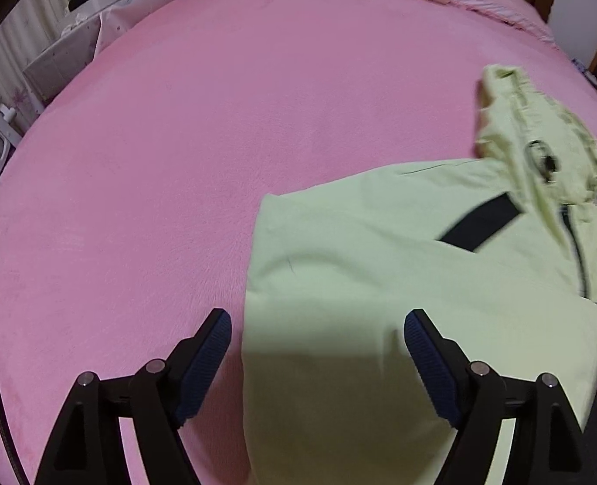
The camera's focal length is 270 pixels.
### Which one's nearer, the hood at (530, 135) or the surface at (325, 363)?
surface at (325, 363)

### Which one's nearer, the surface at (233, 350) or the bare pink bed at (185, 166)?
surface at (233, 350)

### Which one's nearer, the surface at (164, 132) or the surface at (94, 323)?
surface at (94, 323)

### Which one's nearer, the surface at (188, 140) or the surface at (241, 191)?
surface at (241, 191)

### Distance, the surface at (325, 363) to the hood at (530, 135) (m)? A rough figure will do.
0.27

### Depth to the surface at (239, 380), please. [m] A rough figure will do.
0.13

